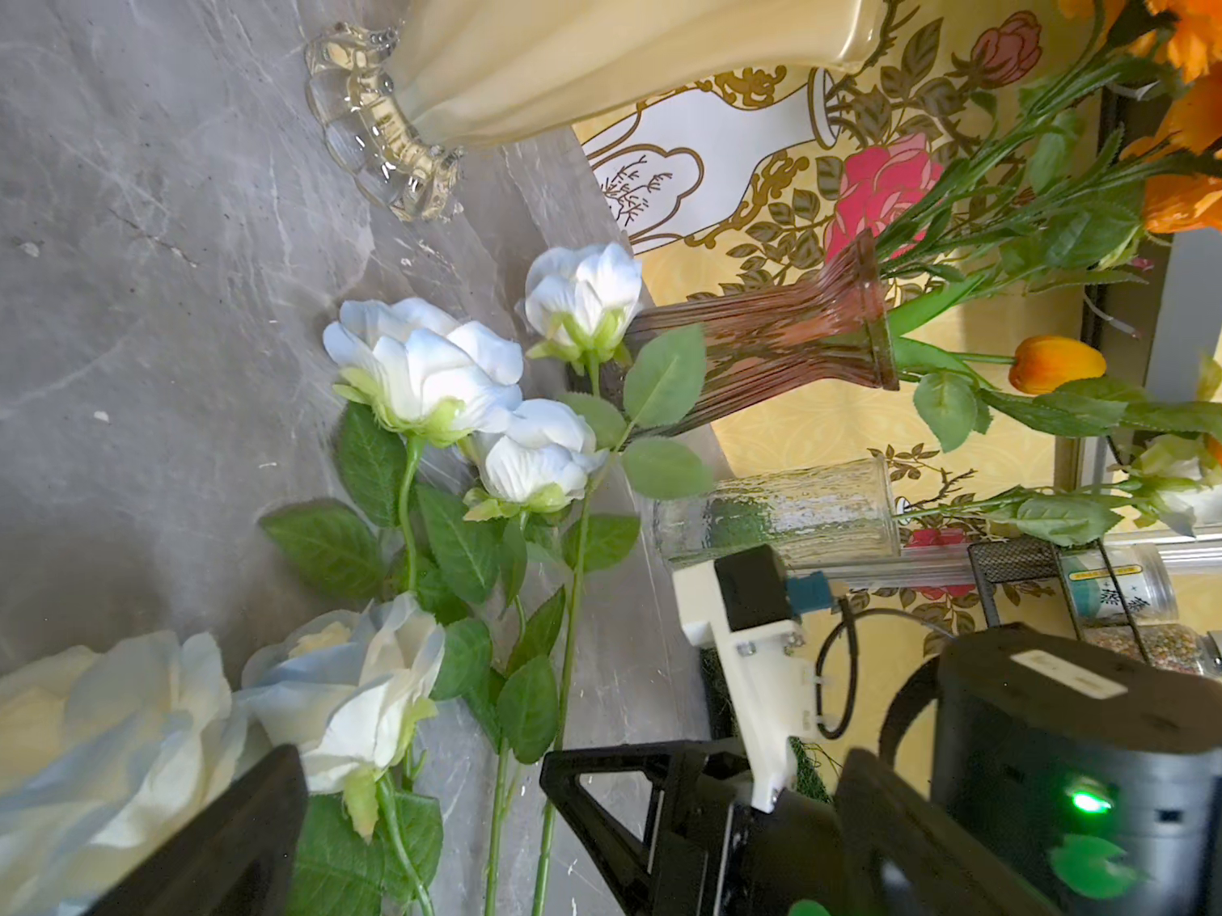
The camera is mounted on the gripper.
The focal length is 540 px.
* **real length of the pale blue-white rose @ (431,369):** 89 millimeters
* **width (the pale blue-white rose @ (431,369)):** 54 millimeters
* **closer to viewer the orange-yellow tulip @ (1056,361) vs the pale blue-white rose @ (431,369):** the pale blue-white rose
